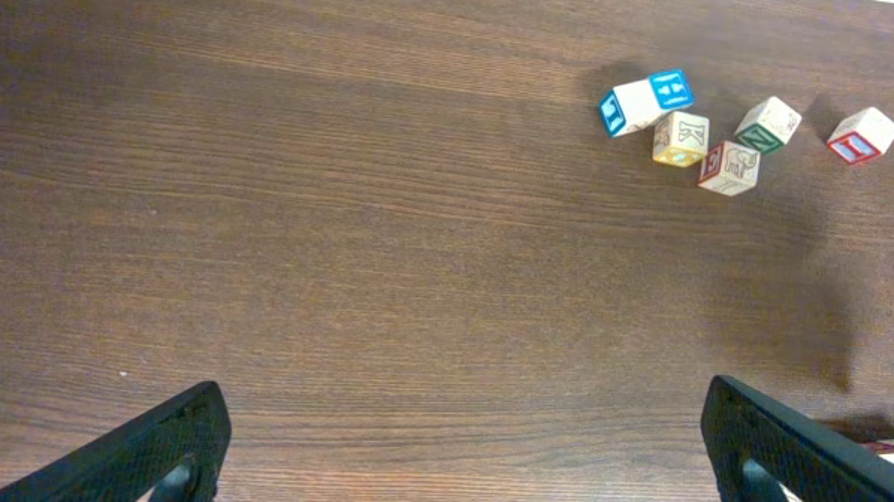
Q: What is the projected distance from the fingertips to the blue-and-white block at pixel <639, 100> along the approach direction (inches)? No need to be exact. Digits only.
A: 12
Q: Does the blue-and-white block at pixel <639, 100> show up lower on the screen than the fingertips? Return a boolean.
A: false
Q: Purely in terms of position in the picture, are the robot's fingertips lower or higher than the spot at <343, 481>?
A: higher
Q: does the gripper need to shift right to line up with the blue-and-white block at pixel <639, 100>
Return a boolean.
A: true
